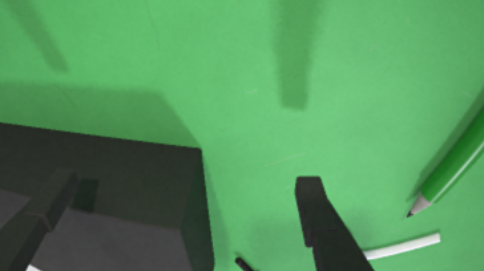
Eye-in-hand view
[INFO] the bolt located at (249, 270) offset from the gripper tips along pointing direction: 7 cm
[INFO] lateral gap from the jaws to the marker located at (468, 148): right by 12 cm
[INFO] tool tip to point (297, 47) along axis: 1 cm
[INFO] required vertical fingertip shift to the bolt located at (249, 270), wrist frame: down by 14 cm
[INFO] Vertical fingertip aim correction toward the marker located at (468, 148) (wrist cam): up
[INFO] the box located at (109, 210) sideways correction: left by 3 cm
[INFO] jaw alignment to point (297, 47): right by 4 cm, up by 5 cm
